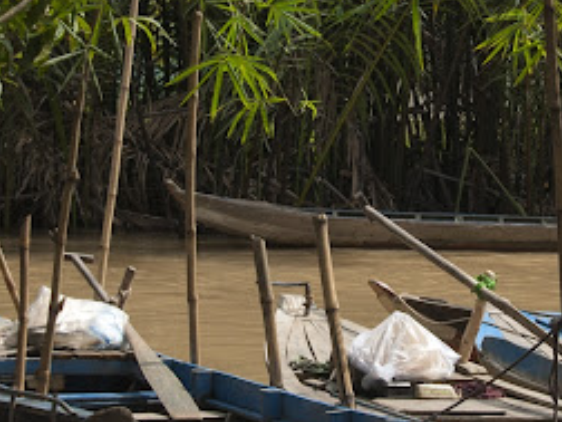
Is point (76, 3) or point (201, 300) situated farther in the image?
point (201, 300)

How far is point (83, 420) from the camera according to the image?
13.5 ft

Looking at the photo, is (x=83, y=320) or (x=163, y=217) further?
(x=163, y=217)

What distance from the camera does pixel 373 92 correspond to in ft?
41.3

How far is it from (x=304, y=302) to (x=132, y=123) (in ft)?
20.4

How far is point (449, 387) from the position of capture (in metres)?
5.80

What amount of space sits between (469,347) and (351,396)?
1047mm

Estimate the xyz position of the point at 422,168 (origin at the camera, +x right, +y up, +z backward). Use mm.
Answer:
(1265, 378, -13588)

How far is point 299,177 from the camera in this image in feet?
44.4

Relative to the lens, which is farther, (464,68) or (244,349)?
(464,68)

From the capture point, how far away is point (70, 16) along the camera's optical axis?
3832 mm

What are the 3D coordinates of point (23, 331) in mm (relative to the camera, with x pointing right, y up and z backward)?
(-907, -425, -5482)

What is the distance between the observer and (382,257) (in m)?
12.2

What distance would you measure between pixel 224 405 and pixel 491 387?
1.05m

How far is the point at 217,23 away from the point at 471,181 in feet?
9.59

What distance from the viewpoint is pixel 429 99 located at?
43.4 ft

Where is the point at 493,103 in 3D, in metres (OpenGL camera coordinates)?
(1.86, 0.94, -13.24)

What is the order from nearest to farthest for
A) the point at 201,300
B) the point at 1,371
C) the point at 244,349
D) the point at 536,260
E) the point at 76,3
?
the point at 76,3 → the point at 1,371 → the point at 244,349 → the point at 201,300 → the point at 536,260

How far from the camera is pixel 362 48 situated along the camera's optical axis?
12.5 meters

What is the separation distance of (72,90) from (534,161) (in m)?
4.00

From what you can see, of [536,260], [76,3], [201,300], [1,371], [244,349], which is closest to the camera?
[76,3]

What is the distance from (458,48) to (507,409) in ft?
25.5

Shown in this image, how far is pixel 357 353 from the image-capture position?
5.85 m
